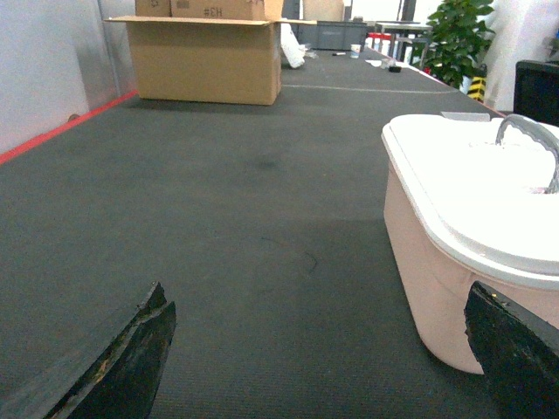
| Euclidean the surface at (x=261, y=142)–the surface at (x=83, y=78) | 23.8 inches |
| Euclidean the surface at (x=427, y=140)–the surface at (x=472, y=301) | 13.4 inches |
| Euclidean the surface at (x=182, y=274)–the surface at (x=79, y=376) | 14.9 inches |
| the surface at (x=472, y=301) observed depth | 3.9 inches |
